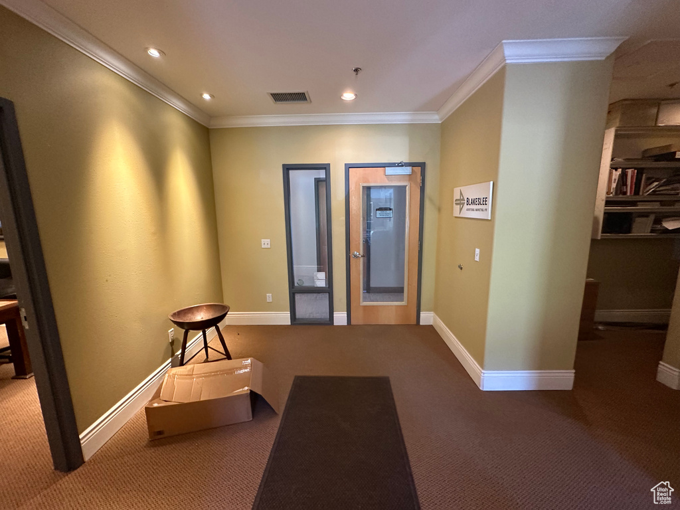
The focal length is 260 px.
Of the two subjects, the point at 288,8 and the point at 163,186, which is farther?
the point at 163,186

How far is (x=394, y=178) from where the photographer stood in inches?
129

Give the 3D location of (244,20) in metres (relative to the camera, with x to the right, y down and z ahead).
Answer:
(-0.55, -1.36, 1.54)

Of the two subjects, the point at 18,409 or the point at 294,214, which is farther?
the point at 294,214

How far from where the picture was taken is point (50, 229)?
4.79 ft

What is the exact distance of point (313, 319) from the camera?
12.1ft

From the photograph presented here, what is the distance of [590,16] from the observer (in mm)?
1553

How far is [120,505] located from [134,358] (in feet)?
3.08

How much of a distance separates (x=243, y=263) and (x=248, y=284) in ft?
0.94

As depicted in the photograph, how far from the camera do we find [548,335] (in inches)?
86.2

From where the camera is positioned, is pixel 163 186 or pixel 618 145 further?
pixel 618 145

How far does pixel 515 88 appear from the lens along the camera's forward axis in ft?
6.22

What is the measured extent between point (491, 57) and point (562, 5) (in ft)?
1.65

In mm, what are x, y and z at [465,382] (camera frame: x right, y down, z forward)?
(1128, 1146, 2375)

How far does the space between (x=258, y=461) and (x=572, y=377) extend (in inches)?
100

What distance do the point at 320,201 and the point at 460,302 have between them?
2.09m

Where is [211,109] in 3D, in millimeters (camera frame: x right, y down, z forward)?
(-1416, -1599, 2920)

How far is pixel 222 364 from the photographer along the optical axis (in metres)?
2.13

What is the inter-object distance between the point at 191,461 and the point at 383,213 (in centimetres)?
293

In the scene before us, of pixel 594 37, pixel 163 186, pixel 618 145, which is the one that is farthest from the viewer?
pixel 618 145

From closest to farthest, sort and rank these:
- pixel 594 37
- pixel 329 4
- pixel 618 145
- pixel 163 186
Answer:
pixel 329 4 < pixel 594 37 < pixel 163 186 < pixel 618 145

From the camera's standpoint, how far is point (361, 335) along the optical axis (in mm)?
3291

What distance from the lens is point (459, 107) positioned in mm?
2646
